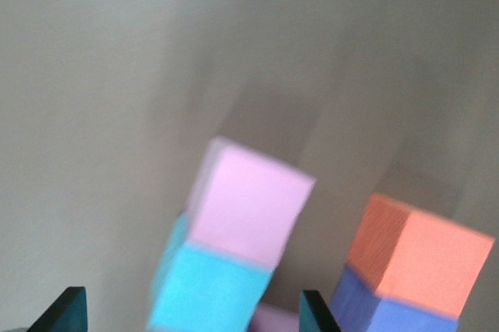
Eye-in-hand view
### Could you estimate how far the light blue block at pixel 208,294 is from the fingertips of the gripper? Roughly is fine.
6 cm

